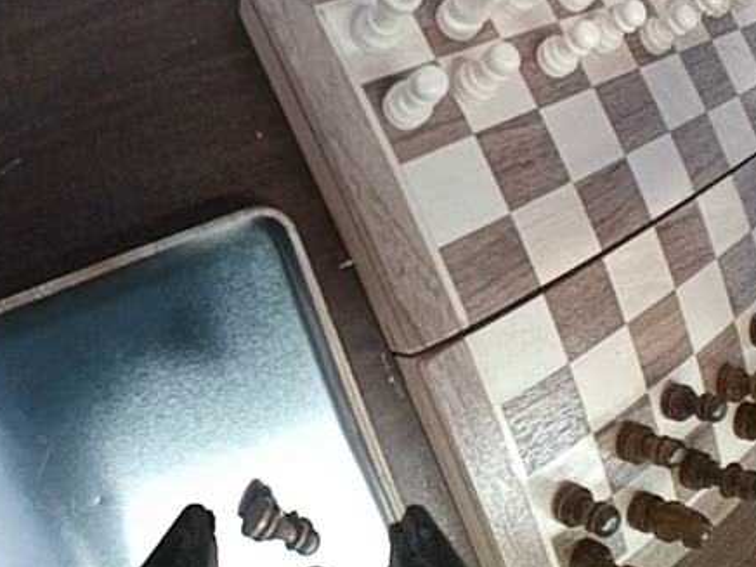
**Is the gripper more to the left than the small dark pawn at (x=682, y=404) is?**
yes

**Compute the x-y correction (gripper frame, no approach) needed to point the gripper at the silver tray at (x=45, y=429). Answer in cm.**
In the end effector's frame, pointing the fingers straight at the silver tray at (x=45, y=429) calls for a shift of 8.9cm to the left and 5.2cm down.

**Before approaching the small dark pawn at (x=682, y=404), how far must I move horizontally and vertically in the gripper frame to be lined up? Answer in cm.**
It's 14.6cm to the right and 5.1cm down in the gripper's frame.

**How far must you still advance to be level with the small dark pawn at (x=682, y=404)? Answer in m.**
Roughly 0.079m.

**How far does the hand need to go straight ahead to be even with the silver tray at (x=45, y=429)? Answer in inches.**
Still 2.9in.

